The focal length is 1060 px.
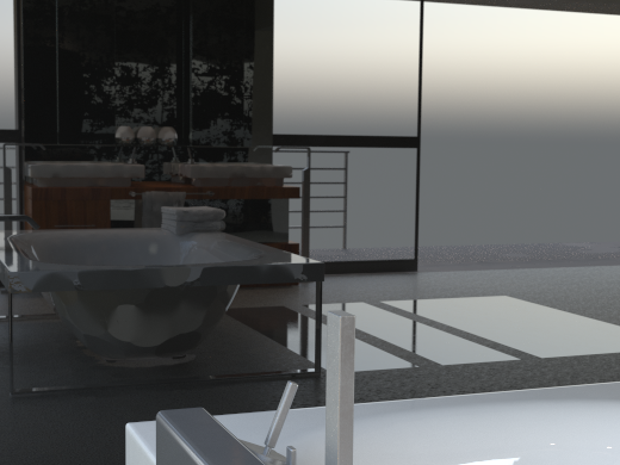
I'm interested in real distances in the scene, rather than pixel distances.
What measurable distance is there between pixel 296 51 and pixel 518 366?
4.35ft

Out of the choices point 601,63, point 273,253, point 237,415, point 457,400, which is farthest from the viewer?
point 601,63

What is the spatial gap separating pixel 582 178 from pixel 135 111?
61.9 inches

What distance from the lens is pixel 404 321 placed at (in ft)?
11.4

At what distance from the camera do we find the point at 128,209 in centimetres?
311

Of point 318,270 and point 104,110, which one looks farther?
point 318,270

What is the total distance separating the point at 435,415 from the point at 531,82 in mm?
1799

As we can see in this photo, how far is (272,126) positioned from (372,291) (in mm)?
627

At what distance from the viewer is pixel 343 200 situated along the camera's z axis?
11.0 ft

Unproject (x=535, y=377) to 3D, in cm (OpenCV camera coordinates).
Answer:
(79, 50, 367)

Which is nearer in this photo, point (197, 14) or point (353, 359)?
point (353, 359)

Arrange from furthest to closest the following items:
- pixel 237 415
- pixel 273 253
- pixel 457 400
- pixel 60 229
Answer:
pixel 273 253 > pixel 60 229 > pixel 457 400 > pixel 237 415

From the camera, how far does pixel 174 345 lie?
3194 millimetres

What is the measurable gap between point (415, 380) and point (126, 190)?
45.3 inches

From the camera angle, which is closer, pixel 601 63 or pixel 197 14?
pixel 197 14

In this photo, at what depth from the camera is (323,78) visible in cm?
329

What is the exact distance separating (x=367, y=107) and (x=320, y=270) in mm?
535

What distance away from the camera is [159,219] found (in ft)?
10.3

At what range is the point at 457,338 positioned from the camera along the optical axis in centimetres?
354

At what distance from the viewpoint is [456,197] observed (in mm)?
3494

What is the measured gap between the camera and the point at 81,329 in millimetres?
3092

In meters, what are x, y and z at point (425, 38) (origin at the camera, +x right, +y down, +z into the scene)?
(0.37, -0.62, 3.40)

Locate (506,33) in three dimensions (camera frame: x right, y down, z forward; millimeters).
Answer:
(651, -658, 3509)
